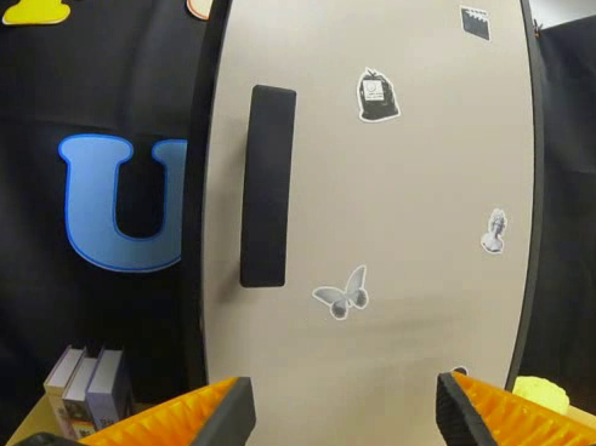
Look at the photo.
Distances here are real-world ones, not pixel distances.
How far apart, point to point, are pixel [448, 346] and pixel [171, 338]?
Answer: I get 0.595 m.
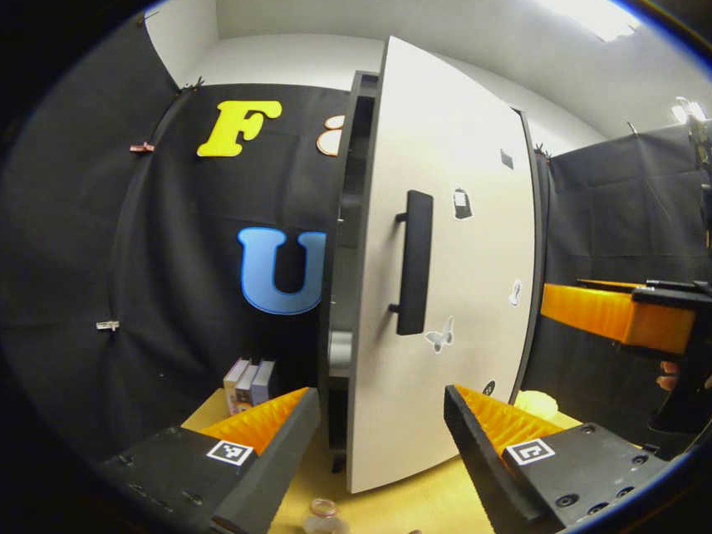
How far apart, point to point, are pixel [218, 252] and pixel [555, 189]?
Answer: I get 1.629 m.
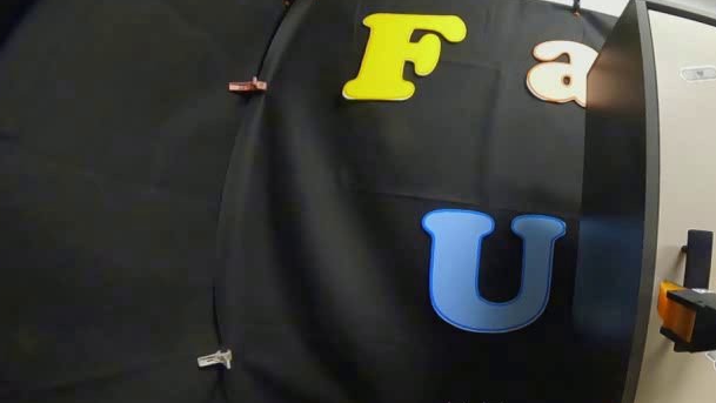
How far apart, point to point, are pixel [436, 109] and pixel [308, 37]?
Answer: I get 0.422 m.
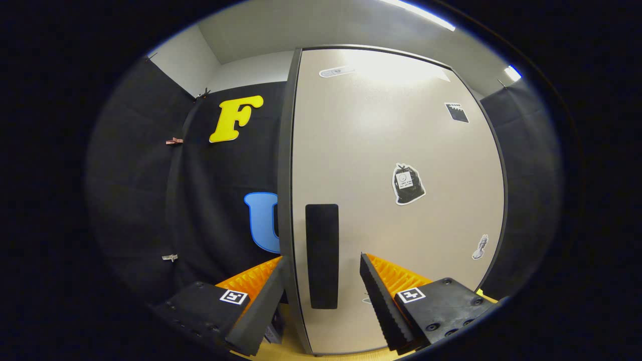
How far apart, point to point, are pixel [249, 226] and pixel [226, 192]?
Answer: I get 0.207 m.
